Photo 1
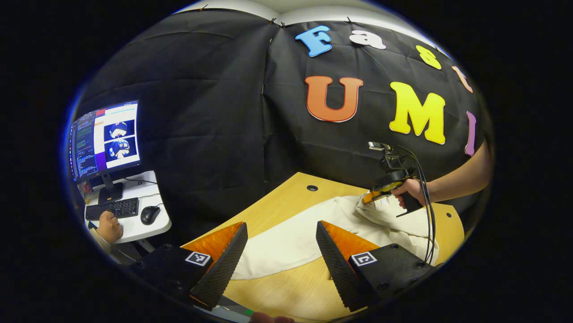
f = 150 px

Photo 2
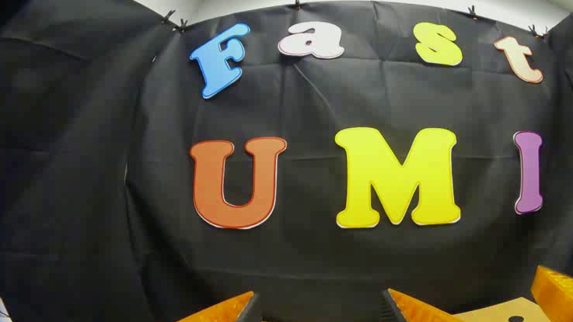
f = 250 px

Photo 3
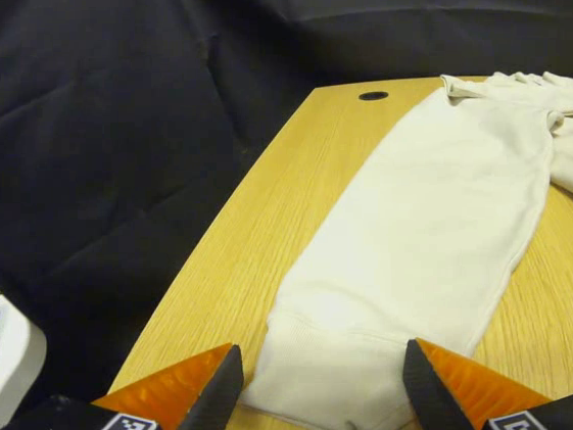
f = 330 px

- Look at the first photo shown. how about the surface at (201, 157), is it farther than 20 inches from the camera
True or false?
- true
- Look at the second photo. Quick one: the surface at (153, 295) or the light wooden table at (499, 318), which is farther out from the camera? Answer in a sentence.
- Looking at the light wooden table at (499, 318) and the surface at (153, 295), the one further back is the surface at (153, 295).
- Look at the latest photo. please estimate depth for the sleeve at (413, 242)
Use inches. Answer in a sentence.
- The sleeve at (413, 242) has a depth from the camera of 7.6 inches.
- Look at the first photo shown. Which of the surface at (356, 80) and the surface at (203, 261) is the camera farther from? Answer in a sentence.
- Measured from the camera, the farther of the surface at (356, 80) and the surface at (203, 261) is the surface at (356, 80).
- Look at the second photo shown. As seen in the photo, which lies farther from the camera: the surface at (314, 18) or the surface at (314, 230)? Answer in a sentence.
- Looking at the surface at (314, 18) and the surface at (314, 230), the one further back is the surface at (314, 18).
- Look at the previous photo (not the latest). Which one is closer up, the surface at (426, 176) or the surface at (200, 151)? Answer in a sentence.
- The surface at (426, 176) and the surface at (200, 151) differ in depth, and the closer of them is the surface at (426, 176).
